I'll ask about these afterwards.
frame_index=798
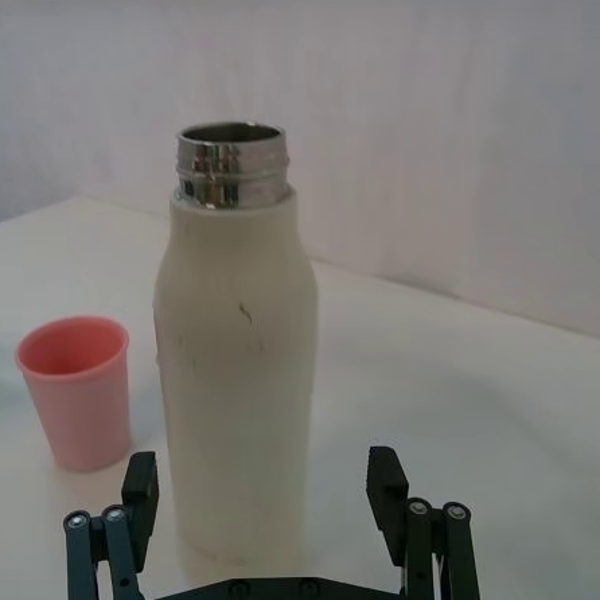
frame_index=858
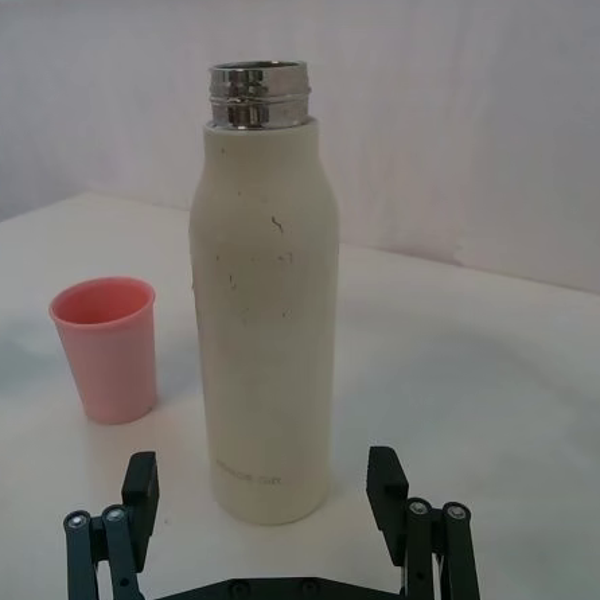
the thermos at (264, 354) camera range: 23.2 cm
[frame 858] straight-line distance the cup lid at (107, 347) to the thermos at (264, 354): 13.1 cm
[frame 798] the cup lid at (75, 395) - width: 5.7 cm
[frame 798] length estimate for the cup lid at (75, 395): 9.9 cm
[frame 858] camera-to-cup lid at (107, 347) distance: 32.4 cm
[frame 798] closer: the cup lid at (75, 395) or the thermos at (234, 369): the thermos
